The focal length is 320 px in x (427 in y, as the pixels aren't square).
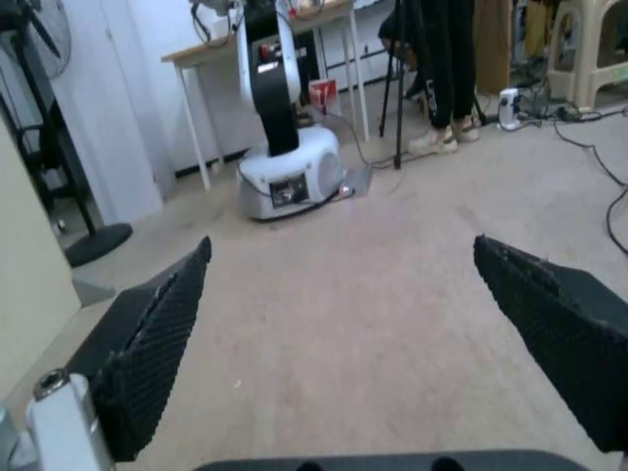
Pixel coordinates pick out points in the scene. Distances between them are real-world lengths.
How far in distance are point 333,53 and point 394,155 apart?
2227 mm

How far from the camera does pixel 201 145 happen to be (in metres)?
2.454

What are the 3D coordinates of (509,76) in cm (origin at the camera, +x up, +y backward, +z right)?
(86.6, -227.0, 142.5)

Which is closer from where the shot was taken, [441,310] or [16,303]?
[441,310]

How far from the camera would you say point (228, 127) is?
96.58 inches

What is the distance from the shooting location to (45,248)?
1137mm

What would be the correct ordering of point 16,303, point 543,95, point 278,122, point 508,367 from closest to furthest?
point 508,367 < point 16,303 < point 278,122 < point 543,95

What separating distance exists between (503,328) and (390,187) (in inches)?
33.54

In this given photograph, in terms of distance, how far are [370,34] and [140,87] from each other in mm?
2192

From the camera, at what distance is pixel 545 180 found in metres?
1.233

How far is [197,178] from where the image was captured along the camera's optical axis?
8.273ft

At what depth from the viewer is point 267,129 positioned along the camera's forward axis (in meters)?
1.519

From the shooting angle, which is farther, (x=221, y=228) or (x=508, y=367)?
(x=221, y=228)

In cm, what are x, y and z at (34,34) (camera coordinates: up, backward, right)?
(82.1, -171.0, -150.1)

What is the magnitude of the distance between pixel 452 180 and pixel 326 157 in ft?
1.913

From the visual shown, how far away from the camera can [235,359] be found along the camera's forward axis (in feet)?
2.897

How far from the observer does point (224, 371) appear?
857 millimetres

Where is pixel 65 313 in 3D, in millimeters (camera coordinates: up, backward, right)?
(-215, -1179, -922)

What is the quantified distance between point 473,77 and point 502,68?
2.455 ft

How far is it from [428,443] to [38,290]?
127.7 cm

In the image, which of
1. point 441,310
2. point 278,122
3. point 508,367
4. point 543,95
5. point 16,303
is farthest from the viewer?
point 543,95

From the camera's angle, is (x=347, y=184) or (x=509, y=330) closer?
(x=509, y=330)

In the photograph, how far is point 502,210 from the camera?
1.144 m
